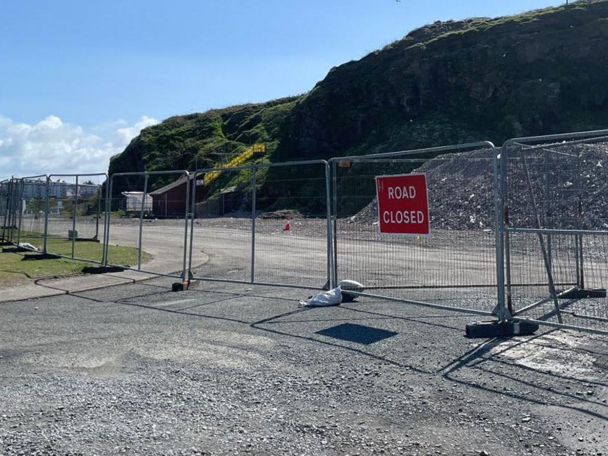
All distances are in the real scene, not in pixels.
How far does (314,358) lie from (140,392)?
192 centimetres

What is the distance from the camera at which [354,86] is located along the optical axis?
72.5m

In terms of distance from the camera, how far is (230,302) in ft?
38.7

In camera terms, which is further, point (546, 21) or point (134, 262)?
point (546, 21)

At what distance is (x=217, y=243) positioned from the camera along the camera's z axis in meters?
22.4

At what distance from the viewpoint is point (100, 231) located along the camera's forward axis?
19.0 meters

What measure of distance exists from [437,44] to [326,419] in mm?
68936

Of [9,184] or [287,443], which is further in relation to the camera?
[9,184]

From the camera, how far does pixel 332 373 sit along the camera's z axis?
7.12 m

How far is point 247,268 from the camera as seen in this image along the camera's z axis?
1653 cm

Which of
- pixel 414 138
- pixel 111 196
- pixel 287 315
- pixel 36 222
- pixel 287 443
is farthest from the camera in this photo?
pixel 414 138

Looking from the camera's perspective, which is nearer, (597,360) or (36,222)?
(597,360)

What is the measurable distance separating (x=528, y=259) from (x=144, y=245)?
1331 cm

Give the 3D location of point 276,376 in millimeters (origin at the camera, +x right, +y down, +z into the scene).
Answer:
(-259, 1472, 7073)

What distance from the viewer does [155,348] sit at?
27.6ft

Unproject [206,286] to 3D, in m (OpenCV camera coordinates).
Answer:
(-1.86, 1.12, 13.95)

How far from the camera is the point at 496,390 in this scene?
20.9 feet

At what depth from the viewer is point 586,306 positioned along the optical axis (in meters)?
9.55

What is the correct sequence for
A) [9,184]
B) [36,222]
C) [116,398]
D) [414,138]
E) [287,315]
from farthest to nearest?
[414,138] > [9,184] > [36,222] > [287,315] > [116,398]

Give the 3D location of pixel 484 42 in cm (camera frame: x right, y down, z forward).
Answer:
(1794, -1841, 6741)

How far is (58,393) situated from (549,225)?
23.3 ft

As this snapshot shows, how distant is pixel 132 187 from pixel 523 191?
11.1 metres

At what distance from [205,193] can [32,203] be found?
5.46 metres
